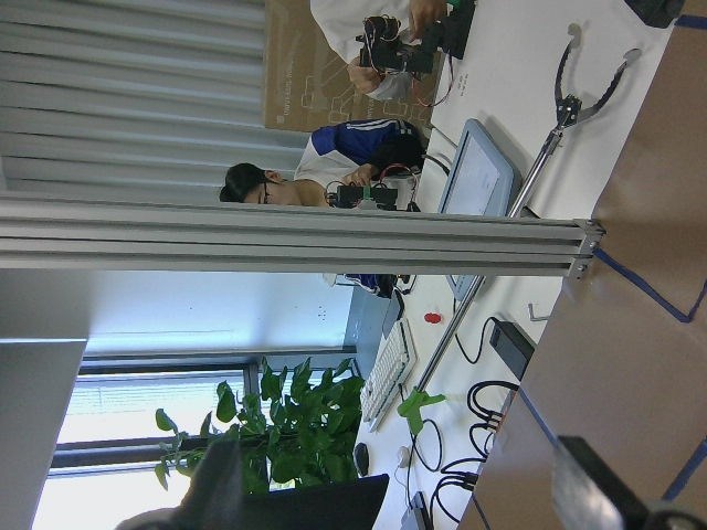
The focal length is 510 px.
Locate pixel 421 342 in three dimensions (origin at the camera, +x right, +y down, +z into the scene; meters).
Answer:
(0.157, 0.187, 1.235)

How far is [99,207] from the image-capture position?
0.44 metres

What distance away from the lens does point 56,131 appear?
10.069 feet

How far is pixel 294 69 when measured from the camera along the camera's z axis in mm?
2748

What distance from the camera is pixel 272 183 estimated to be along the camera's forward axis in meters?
1.46

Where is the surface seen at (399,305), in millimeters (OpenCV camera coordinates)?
(116, 108, 1375)

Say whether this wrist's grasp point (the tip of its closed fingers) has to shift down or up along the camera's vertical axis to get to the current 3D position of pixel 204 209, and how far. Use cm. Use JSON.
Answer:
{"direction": "up", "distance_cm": 10.8}

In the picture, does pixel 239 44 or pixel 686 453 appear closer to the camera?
pixel 686 453

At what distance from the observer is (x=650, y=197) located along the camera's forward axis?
20.18 inches

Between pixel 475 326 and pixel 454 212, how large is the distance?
228 millimetres

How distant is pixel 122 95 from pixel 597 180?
3045 millimetres

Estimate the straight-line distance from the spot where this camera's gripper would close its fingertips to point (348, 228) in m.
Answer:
0.35

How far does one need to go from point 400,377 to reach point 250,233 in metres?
0.93

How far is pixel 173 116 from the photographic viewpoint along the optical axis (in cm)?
315.4

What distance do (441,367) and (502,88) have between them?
0.59m

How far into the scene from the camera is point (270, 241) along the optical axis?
48.1 centimetres

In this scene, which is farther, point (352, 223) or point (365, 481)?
point (365, 481)

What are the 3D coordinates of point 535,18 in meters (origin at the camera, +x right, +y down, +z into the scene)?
(0.290, -0.400, 0.829)

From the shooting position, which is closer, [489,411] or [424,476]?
[489,411]

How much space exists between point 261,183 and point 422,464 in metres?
0.84

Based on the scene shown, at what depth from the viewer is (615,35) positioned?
2.168 feet

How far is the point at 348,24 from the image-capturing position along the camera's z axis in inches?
54.40

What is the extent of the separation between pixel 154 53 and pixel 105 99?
0.41m

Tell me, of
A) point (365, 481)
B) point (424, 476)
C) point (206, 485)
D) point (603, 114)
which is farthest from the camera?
point (424, 476)

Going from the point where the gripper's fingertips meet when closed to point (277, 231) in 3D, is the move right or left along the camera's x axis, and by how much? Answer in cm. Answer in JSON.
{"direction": "left", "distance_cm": 8.5}

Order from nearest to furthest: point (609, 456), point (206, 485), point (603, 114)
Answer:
1. point (206, 485)
2. point (609, 456)
3. point (603, 114)

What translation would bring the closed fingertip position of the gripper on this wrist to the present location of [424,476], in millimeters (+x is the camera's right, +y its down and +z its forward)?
(149, 436, 1039)
